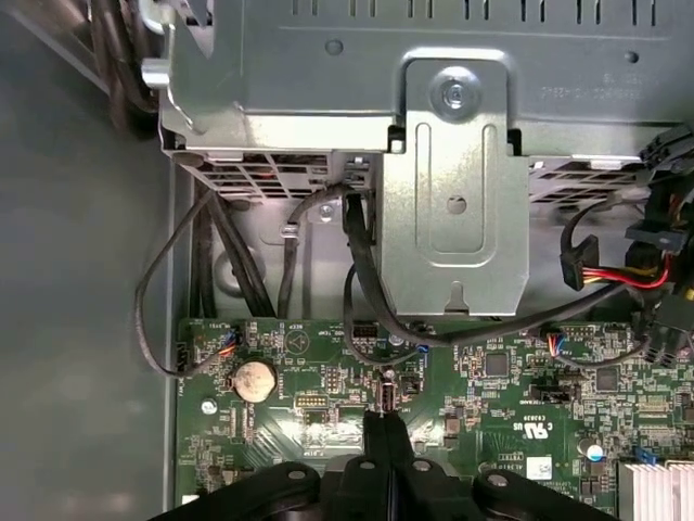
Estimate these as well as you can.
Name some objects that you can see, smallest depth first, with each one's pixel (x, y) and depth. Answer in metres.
1. black cable: [113, 14]; 0.111 m
2. silver metal bracket: [453, 213]; 0.141 m
3. black cable connector: [663, 237]; 0.141 m
4. silver metal chassis: [457, 98]; 0.141 m
5. black cable: [355, 228]; 0.154 m
6. black cable connector: [574, 261]; 0.182 m
7. black cable: [566, 236]; 0.204 m
8. black cable: [633, 353]; 0.213 m
9. green circuit board: [286, 391]; 0.220 m
10. black cable: [347, 302]; 0.224 m
11. black cable: [194, 290]; 0.229 m
12. black cable: [244, 267]; 0.231 m
13. black cable: [204, 237]; 0.231 m
14. silver metal bracket: [288, 230]; 0.232 m
15. black cable: [291, 244]; 0.235 m

